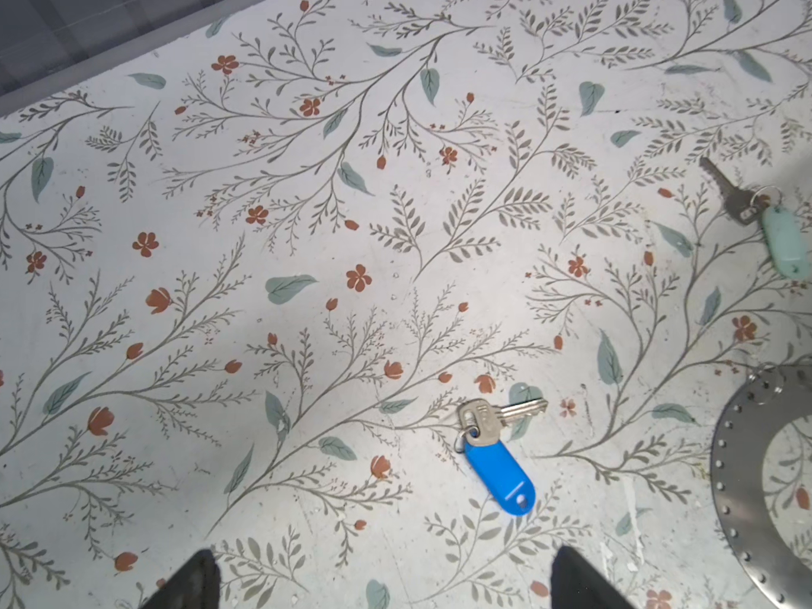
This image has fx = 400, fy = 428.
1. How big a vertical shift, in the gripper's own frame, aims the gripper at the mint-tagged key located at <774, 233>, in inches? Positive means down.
-1.2
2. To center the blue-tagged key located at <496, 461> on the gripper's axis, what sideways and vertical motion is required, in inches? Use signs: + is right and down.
[2.6, 2.7]
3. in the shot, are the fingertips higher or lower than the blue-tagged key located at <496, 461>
lower
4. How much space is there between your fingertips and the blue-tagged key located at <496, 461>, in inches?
5.7
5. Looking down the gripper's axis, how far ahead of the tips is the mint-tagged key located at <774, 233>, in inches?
7.9
